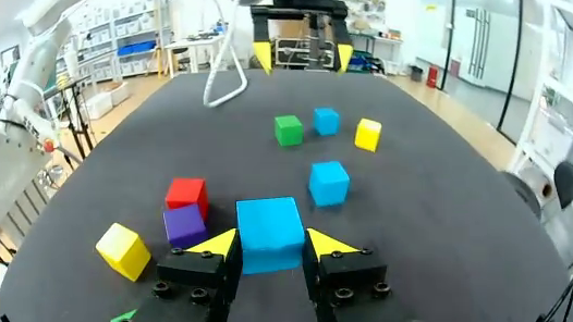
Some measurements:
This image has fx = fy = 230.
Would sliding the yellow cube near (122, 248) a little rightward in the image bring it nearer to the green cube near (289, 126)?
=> yes
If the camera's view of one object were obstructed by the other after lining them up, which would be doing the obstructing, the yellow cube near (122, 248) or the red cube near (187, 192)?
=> the yellow cube
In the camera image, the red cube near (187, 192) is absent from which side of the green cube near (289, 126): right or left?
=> right
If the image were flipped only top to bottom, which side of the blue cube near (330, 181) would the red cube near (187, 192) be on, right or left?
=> left
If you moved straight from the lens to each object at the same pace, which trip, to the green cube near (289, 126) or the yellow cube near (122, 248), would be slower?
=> the green cube
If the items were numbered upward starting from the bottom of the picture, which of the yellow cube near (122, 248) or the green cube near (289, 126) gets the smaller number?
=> the yellow cube
